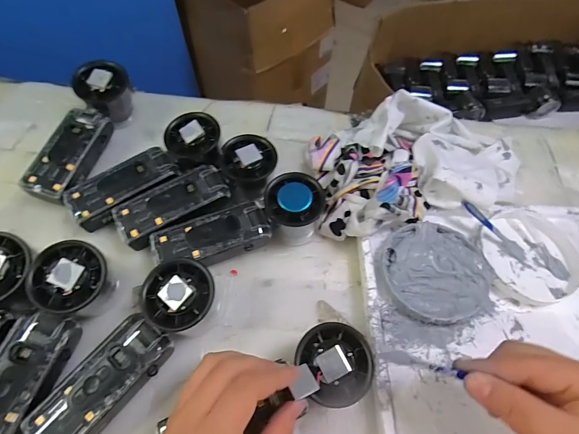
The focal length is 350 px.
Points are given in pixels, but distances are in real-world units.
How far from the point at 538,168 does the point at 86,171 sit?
0.54 meters

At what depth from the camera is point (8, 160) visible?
39.9 cm

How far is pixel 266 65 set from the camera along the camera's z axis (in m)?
0.94

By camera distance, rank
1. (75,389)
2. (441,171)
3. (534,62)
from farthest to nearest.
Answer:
(534,62)
(441,171)
(75,389)

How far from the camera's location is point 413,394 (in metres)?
0.29

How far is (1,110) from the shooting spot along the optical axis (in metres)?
0.43

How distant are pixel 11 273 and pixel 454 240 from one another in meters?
0.40

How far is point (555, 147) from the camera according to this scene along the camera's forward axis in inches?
18.32

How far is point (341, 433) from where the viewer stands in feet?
0.95

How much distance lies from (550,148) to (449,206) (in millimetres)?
209

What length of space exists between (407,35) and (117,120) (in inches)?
34.06

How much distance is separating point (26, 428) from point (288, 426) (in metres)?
0.19

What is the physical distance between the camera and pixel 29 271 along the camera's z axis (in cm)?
28.6

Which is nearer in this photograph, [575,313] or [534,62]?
[575,313]

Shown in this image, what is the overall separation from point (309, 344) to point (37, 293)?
0.714 feet

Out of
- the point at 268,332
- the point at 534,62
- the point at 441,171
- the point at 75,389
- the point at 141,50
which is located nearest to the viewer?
the point at 75,389

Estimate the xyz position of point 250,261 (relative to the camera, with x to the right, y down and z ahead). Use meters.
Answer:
(-0.039, 0.045, 0.360)

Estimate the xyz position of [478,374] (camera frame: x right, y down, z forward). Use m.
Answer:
(0.120, 0.100, 0.224)

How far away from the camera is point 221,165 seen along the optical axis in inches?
14.18

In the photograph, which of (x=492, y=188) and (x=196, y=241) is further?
(x=492, y=188)

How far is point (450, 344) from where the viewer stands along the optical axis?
0.32 m

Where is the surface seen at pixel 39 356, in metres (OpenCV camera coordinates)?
(-0.194, 0.108, 0.275)
